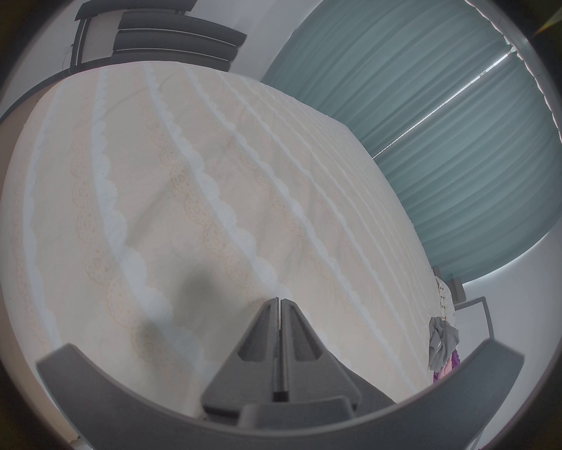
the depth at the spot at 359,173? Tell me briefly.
Looks like 43 centimeters.

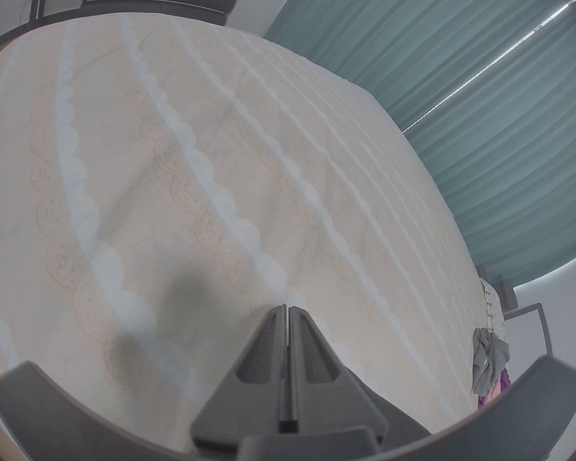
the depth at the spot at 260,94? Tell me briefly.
Looks like 20 centimeters.

